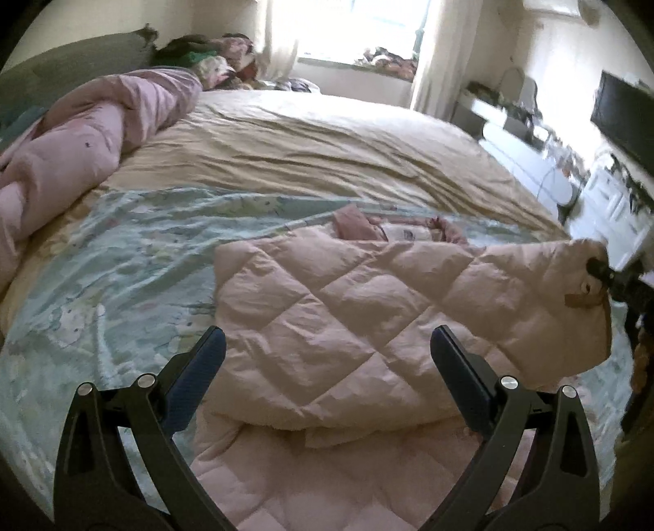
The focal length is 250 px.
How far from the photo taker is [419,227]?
1.352 feet

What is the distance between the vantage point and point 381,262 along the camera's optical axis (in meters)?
0.243

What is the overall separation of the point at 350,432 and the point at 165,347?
0.725 feet

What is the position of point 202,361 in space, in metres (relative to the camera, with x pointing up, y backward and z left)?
(-0.040, -0.085, 0.049)

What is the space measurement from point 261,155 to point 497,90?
2875mm

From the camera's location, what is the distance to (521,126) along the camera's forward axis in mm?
1430

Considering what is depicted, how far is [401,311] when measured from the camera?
0.210 m

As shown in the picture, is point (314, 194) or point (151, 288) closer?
point (151, 288)

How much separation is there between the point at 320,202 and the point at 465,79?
276.8 centimetres

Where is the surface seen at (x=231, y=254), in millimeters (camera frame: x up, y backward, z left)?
(6, -244, 97)

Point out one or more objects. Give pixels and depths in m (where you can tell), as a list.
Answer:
- light green cartoon-print sheet (102, 278)
- rolled pink duvet (61, 163)
- pale pink quilted jacket (348, 327): 0.200 m

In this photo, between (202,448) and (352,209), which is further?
(352,209)

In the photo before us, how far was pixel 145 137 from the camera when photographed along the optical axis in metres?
0.573

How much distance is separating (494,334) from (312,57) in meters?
2.739

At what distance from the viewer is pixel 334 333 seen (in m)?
0.196

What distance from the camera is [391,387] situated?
16.9 cm

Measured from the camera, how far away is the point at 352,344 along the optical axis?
19.0 cm

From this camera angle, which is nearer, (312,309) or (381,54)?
(312,309)
